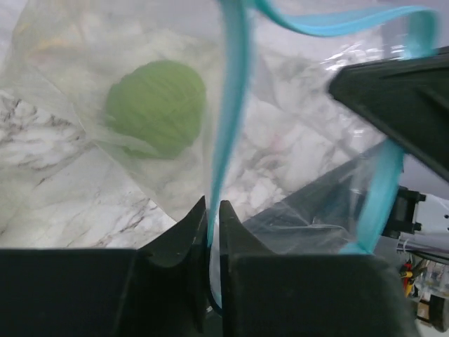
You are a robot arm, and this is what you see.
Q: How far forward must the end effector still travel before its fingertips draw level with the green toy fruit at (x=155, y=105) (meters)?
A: 0.175 m
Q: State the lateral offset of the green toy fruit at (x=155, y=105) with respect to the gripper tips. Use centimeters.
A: 7.4 cm left
